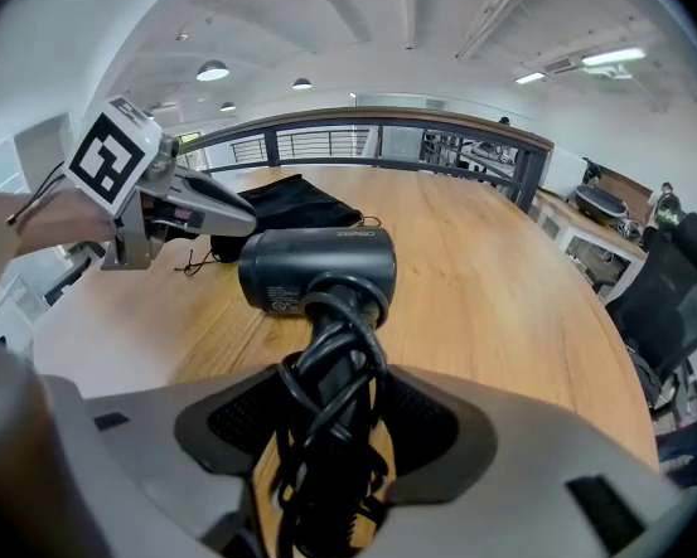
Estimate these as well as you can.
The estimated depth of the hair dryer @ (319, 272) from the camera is 11.5 centimetres.
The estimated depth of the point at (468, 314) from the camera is 16.9 centimetres.
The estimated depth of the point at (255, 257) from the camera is 11.4 centimetres.
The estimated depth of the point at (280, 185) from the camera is 45.1 centimetres.
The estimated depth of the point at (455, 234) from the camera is 28.2 centimetres.
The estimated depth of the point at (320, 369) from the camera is 8.7 centimetres.
